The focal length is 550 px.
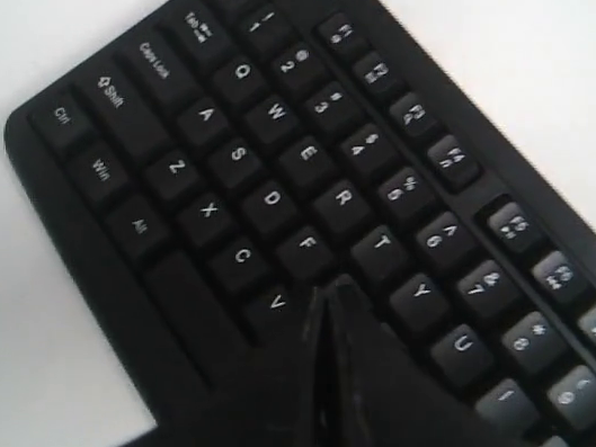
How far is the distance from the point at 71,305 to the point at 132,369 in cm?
3.5

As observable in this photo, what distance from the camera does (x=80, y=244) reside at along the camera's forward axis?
0.19 m

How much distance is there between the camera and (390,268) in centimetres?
17.3

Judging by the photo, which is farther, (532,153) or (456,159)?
(532,153)

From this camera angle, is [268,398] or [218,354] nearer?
[268,398]

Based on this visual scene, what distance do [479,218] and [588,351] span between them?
4.9 cm

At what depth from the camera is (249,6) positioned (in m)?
0.20

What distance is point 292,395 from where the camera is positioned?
73 millimetres

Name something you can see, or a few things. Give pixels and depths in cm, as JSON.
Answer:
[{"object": "keyboard", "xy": [273, 154], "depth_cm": 18.5}]

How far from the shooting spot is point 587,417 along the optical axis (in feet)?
0.52

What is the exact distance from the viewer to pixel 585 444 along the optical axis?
0.16 metres

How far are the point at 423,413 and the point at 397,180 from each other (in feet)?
0.39

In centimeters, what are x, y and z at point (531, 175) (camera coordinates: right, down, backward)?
(7.5, -1.6, -17.6)

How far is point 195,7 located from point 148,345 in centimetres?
11.8

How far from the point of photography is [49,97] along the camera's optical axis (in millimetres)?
202

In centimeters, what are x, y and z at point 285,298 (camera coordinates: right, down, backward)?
(-0.4, 2.4, -17.5)

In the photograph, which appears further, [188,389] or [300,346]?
[188,389]

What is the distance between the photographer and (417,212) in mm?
175
